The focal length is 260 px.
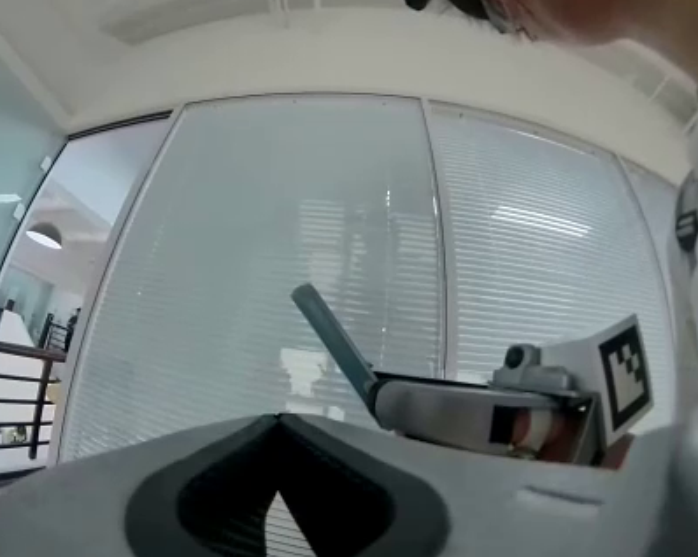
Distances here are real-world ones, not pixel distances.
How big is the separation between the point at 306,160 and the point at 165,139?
0.667 metres

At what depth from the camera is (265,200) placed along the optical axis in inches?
32.14

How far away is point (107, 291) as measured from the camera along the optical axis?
2.113 ft

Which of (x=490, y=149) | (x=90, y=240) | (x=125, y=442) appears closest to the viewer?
(x=125, y=442)

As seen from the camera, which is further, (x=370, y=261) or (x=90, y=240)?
(x=90, y=240)

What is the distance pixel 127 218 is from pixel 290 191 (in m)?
0.627

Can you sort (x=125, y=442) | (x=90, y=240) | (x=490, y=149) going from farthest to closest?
1. (x=90, y=240)
2. (x=490, y=149)
3. (x=125, y=442)

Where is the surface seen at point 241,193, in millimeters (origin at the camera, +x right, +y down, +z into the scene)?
(-353, -295, 821)

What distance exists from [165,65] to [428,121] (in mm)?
1422

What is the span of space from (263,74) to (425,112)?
0.817 meters

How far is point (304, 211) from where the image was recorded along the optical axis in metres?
0.811

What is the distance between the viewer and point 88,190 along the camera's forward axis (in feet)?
4.202

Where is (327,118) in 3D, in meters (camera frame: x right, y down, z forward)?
(-0.062, -0.645, 0.984)

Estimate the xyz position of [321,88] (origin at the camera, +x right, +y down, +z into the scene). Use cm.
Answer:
(-8.0, -84.0, 103.8)

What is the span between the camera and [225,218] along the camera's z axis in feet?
2.566

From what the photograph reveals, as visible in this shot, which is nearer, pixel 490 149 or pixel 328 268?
pixel 328 268

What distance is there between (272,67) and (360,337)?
4.409 ft

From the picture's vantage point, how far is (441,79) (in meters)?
1.138

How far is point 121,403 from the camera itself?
1.744 ft

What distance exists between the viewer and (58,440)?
1.383 feet

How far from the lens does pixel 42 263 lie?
6.228 feet

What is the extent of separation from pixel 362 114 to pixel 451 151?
14.79 inches

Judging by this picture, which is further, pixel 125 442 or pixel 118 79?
pixel 118 79
